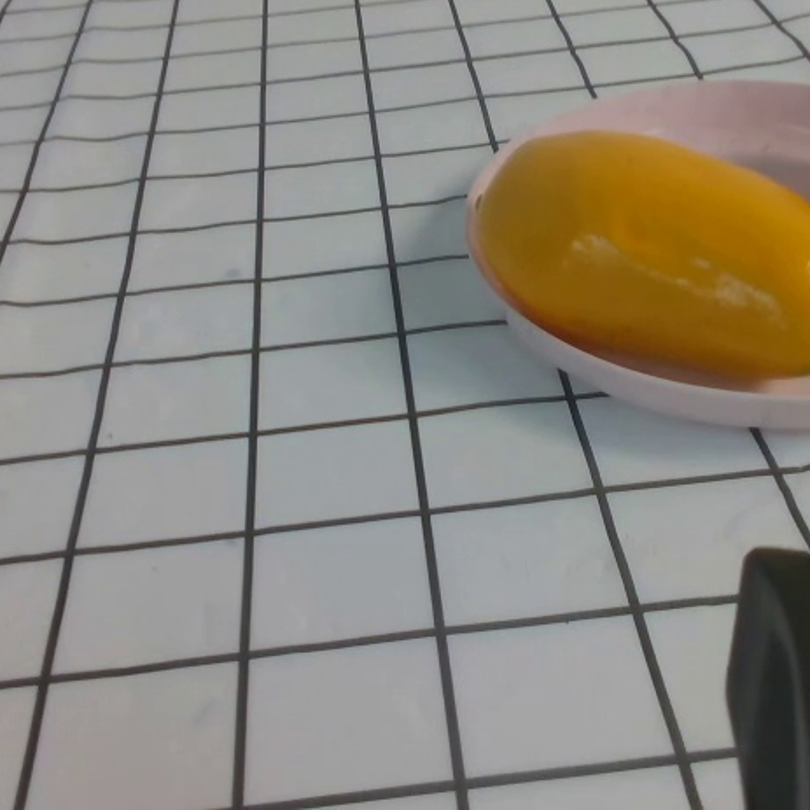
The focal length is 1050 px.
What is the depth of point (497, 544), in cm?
27.6
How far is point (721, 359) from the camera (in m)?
0.290
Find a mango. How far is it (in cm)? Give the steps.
Location: (637, 245)
Edges: (650, 358), (692, 150)
Span in the image = √((692 − 650)² + (358 − 150)²) = 212 px
True span ≈ 6.3 cm
Depth = focal length × true span / span in the image = 1050 × 6.3 / 212 = 31.2 cm
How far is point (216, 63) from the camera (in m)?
0.514
